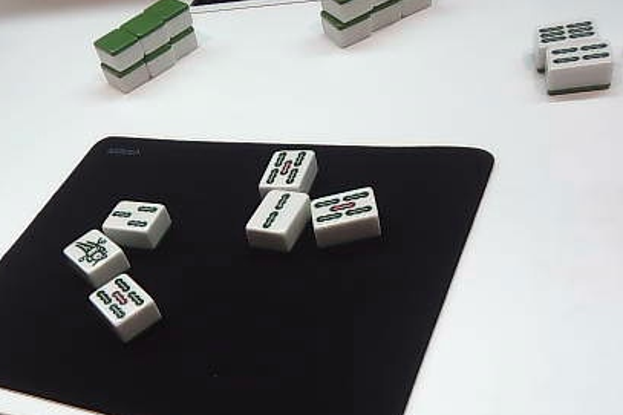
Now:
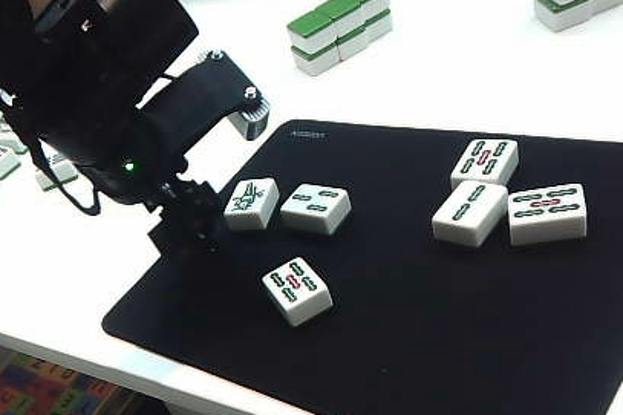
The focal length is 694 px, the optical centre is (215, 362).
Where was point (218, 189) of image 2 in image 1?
[38, 211]
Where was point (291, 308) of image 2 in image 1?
[120, 324]
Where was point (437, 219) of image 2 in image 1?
[250, 227]
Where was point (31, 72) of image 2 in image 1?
moved
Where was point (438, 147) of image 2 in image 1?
[245, 159]
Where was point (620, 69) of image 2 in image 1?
[400, 81]
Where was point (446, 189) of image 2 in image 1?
[256, 198]
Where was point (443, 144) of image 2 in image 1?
[249, 156]
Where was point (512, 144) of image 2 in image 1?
[309, 154]
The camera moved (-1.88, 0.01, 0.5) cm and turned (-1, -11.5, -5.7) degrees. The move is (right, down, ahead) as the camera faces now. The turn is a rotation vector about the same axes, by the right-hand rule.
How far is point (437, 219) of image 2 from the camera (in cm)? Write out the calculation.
In image 1: (250, 227)
Lens distortion: small
With the camera's turn undone = (250, 227) rotated by (1, 11.5, 5.7) degrees = (408, 221)
Parallax in x = 408 − 437 = -29 px
Pixels from centre = 408 − 215 = 193 px
Depth = (focal length × move right − pixels from centre × move ahead) ÷ parallax = (694 × (-1.88) − 193 × 0.5) ÷ (-29) = (-1304.72 − 96.5) ÷ (-29) = -1401.22 ÷ (-29) = 48.3 cm
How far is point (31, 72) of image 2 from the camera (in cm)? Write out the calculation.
In image 1: it moved, so can't triangulate
Depth by eye ≈ 40.3 cm
